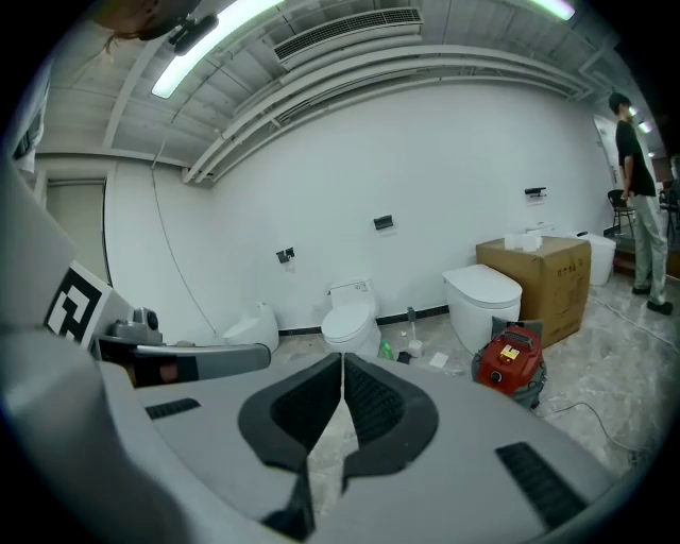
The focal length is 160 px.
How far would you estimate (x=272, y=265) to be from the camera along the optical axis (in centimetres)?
188.5

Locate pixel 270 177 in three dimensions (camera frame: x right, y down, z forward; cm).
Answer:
(-85.5, -113.6, 164.7)

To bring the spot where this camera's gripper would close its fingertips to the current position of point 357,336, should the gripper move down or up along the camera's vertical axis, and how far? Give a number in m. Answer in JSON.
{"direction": "down", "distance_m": 0.328}

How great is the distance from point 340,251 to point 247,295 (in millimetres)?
1527

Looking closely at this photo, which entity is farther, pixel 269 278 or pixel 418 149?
pixel 269 278

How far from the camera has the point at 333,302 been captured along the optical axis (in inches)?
55.64

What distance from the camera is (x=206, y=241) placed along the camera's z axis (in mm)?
1791

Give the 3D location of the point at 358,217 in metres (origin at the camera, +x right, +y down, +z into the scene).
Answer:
(0.155, -0.555, 1.521)

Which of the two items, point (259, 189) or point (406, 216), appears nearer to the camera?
point (406, 216)

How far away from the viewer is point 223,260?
1996mm

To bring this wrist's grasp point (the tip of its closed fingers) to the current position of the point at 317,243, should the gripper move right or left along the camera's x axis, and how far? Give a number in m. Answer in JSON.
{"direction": "left", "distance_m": 0.265}

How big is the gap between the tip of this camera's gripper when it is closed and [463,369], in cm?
117.7

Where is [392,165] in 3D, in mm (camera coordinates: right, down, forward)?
(473, -1032, 1323)

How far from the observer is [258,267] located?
1.944 metres

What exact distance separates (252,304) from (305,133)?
6.878 ft

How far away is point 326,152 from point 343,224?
0.803 m

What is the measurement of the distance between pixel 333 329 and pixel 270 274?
4.270 feet

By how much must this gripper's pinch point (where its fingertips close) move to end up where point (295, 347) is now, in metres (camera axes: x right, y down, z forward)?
(-0.526, 0.792, 1.598)

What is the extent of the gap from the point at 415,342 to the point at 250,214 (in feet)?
7.427

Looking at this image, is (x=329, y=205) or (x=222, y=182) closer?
(x=329, y=205)

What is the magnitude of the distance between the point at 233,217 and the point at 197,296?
1.139 metres

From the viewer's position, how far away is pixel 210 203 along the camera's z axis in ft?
6.277

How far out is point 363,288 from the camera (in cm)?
135.4

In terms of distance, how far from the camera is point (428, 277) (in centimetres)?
147.9

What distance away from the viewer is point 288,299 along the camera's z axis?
1.943 metres

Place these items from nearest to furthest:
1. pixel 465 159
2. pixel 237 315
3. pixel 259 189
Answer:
1. pixel 465 159
2. pixel 259 189
3. pixel 237 315

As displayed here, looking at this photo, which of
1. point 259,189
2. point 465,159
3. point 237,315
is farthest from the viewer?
point 237,315
